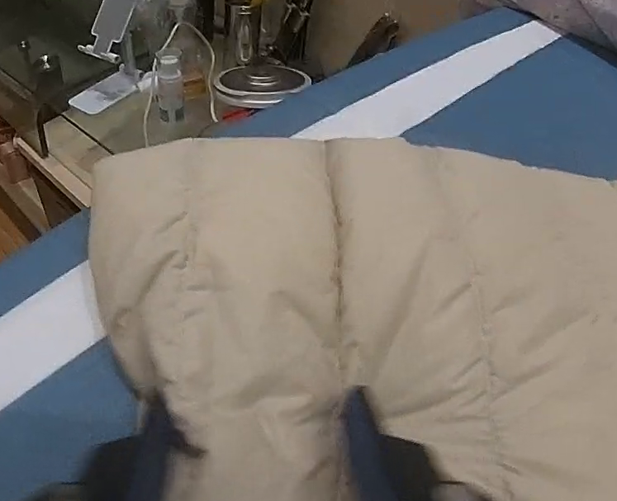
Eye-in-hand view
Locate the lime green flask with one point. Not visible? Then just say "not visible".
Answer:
not visible
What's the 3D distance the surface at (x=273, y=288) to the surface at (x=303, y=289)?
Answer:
Around 0.8 centimetres
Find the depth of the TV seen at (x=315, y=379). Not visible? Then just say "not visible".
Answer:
not visible
